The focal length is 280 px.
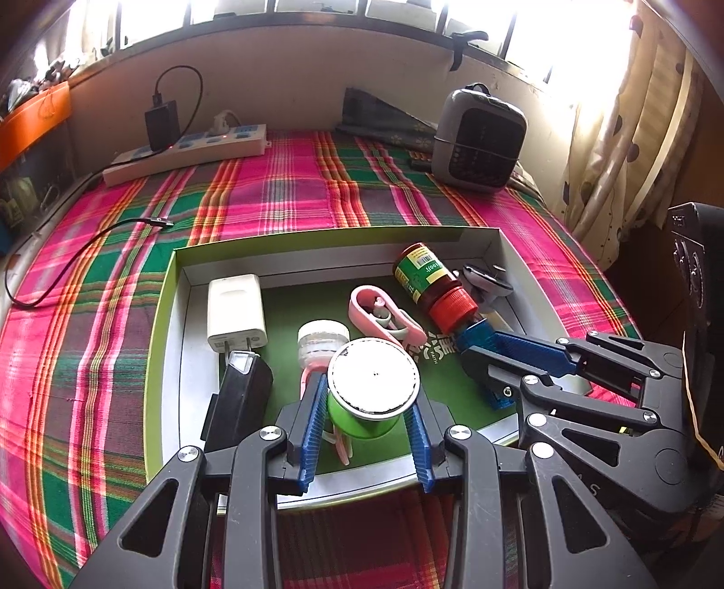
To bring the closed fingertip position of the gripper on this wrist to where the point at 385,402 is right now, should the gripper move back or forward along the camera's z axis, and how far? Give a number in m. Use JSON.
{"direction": "back", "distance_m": 0.036}

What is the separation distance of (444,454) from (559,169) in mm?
755

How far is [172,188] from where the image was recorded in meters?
0.248

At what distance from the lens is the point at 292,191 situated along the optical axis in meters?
0.253

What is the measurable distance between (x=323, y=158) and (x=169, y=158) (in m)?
0.213

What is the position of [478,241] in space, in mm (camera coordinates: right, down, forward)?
(93, -53, 206)

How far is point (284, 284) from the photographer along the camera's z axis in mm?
180

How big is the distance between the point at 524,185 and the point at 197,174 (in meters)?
0.491

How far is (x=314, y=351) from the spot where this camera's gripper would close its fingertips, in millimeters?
26

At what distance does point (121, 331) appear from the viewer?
0.138 meters

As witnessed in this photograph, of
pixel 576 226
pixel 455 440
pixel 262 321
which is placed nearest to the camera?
pixel 455 440

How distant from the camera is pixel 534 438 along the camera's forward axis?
7.9cm

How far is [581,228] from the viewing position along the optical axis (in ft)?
1.327

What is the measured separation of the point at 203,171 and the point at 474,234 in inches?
12.31

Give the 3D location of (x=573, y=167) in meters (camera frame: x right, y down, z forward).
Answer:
(0.408, -0.268, 0.368)

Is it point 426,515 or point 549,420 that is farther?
point 426,515

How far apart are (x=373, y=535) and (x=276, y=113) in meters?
0.513

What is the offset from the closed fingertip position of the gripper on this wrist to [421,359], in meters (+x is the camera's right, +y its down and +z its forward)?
(0.036, -0.003, 0.031)

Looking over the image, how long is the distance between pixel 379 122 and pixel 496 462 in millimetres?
466

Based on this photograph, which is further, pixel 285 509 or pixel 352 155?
pixel 352 155

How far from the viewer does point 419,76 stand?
343 mm

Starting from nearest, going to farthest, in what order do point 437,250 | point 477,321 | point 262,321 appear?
point 262,321 → point 477,321 → point 437,250

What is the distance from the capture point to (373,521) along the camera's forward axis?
4.13 inches

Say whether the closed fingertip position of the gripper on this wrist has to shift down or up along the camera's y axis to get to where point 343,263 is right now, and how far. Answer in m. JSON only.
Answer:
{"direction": "up", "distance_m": 0.065}

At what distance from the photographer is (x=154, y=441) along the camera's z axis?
8.4 centimetres

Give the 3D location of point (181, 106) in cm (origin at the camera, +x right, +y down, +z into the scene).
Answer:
(-28.7, -32.0, 28.7)

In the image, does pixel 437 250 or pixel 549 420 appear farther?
pixel 437 250
